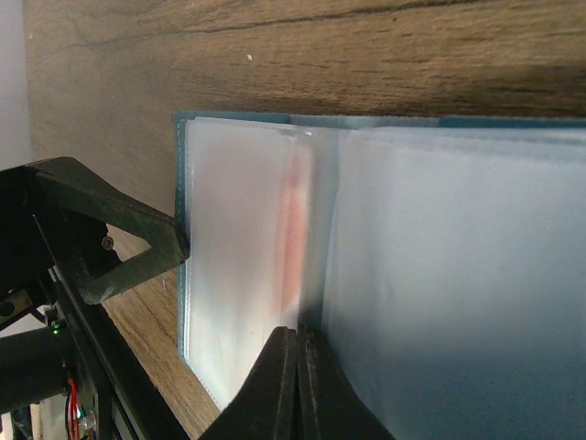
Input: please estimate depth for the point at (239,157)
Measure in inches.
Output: 4.0 in
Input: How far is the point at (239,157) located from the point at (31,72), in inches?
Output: 17.9 in
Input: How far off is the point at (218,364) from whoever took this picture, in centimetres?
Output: 12.1 cm
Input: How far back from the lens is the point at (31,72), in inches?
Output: 16.4 in
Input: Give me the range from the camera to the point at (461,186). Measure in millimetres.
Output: 61 mm
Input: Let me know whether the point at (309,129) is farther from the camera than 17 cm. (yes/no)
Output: no
